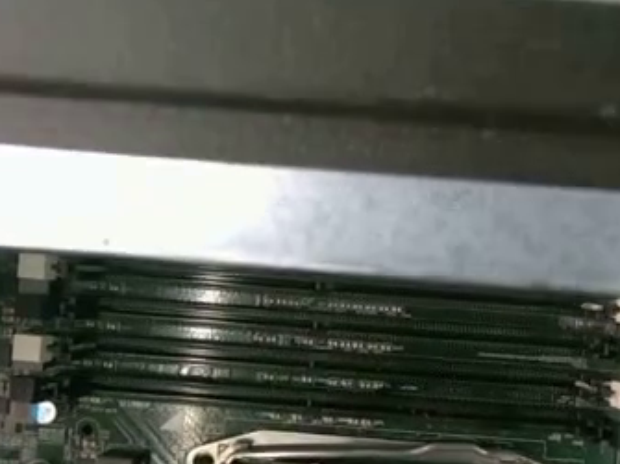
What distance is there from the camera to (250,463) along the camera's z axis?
0.19m

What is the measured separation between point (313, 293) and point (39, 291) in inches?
2.63

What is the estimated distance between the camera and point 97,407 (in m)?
0.20

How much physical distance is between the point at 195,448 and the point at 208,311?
0.119ft

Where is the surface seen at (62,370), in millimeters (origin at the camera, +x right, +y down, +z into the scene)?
(-62, 35, 195)

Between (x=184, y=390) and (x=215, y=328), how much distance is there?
0.02m

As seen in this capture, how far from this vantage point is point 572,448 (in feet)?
0.61

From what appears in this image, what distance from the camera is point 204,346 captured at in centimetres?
19.8

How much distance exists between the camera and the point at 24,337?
18.7 cm

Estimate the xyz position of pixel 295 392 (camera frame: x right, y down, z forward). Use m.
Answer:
(-0.004, 0.042, 0.195)

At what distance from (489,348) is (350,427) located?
4.2cm

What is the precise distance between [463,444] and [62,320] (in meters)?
0.11

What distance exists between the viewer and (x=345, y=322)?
193 mm

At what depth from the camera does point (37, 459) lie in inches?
8.00

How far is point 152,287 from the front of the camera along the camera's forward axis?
198 mm

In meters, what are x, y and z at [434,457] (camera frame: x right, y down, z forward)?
(0.032, 0.059, 0.188)

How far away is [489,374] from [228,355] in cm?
6.9

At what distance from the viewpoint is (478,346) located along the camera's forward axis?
7.41 inches
